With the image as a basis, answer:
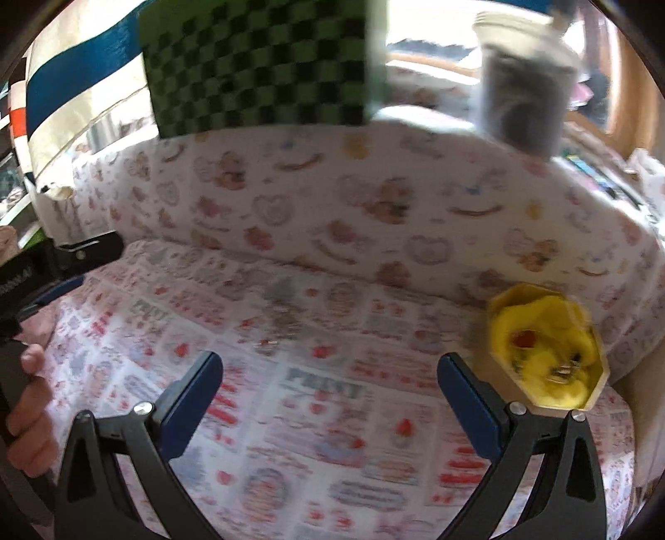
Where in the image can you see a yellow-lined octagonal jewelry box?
(546,353)

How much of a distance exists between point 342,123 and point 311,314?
0.146 metres

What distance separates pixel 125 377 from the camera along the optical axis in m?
0.150

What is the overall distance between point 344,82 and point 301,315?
6.80 inches

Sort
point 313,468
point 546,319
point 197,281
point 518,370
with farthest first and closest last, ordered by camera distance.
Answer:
point 197,281
point 546,319
point 518,370
point 313,468

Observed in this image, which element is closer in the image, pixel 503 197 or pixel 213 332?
pixel 503 197

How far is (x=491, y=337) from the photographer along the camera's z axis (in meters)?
0.144

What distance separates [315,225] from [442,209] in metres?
0.102

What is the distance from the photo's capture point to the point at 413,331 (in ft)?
0.643

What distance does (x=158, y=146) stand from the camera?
186 mm

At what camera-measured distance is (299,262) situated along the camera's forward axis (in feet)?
0.813

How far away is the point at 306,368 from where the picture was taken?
0.175 meters

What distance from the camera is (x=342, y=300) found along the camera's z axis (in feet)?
0.721

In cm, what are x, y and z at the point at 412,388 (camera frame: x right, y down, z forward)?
(5.7, 7.6, 16.2)

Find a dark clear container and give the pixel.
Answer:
(523, 96)

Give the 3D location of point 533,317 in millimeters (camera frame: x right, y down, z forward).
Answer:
(175, 32, 168)

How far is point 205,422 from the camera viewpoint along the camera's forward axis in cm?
13.9

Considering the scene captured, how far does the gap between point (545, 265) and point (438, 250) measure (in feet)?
0.334
